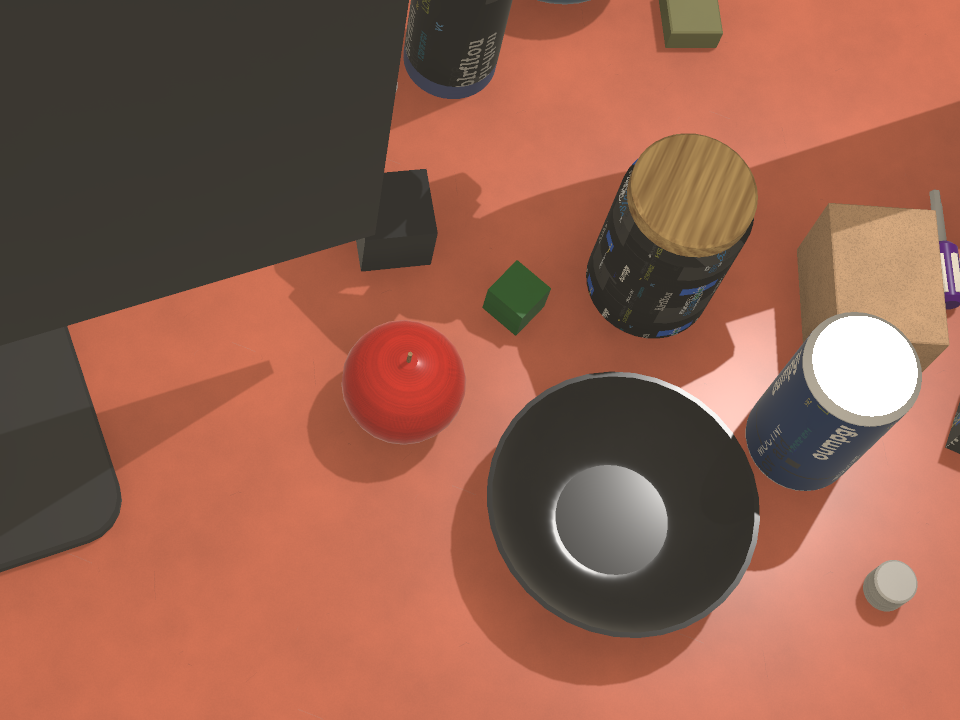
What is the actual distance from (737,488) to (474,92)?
30.7 cm

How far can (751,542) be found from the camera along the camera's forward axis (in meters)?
0.931

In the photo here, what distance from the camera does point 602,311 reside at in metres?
1.006

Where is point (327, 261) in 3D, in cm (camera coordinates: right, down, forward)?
(-9.2, -6.0, 100.8)

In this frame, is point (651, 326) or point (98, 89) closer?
point (98, 89)

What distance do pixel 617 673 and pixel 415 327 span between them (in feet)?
0.738

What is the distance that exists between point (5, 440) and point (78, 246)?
0.197 m

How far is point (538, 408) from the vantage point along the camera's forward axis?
95.0 cm

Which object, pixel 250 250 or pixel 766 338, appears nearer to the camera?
pixel 250 250

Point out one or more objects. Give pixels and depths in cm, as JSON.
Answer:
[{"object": "jar", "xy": [671, 235], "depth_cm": 89.9}, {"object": "cube", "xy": [516, 297], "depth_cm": 98.4}]

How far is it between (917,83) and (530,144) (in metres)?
0.270

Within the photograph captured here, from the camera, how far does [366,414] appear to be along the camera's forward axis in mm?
926

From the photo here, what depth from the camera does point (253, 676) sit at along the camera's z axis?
909mm

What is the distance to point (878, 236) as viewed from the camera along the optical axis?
98.5cm

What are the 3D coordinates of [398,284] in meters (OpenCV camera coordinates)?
(-0.049, -0.046, 1.008)

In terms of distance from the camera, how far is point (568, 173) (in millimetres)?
1051

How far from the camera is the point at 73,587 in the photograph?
915 mm

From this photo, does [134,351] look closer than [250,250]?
No
